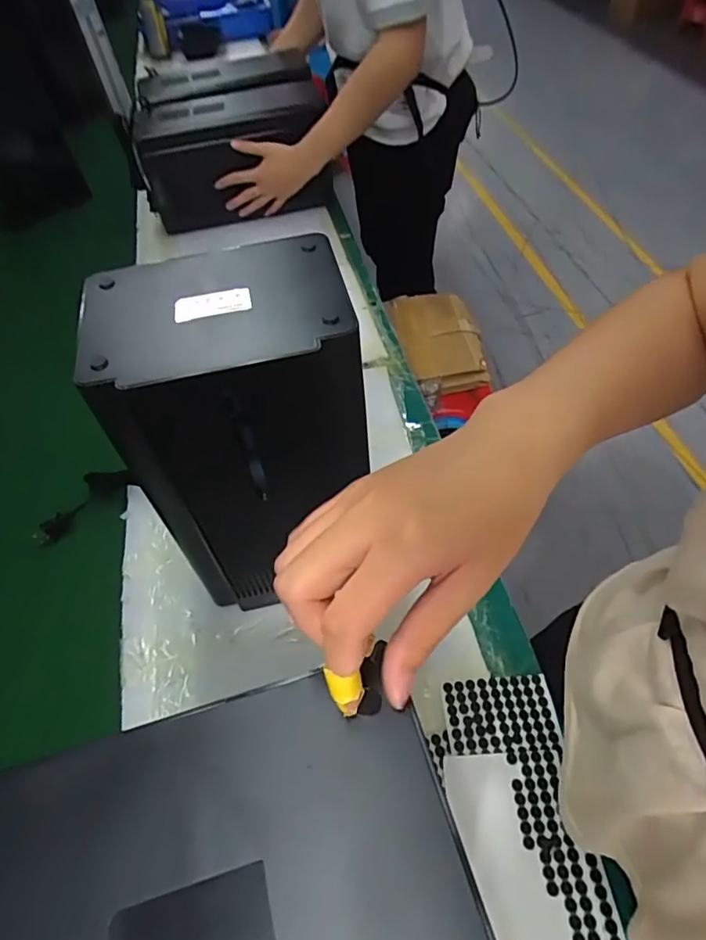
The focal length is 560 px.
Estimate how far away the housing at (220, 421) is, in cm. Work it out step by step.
Edges: (249, 243), (249, 609)
True span ≈ 35.0 cm
Apparent span = 609 - 243 = 366 px
Distance = focal length · true span / apparent span = 560 · 35.0 / 366 = 53.6 cm
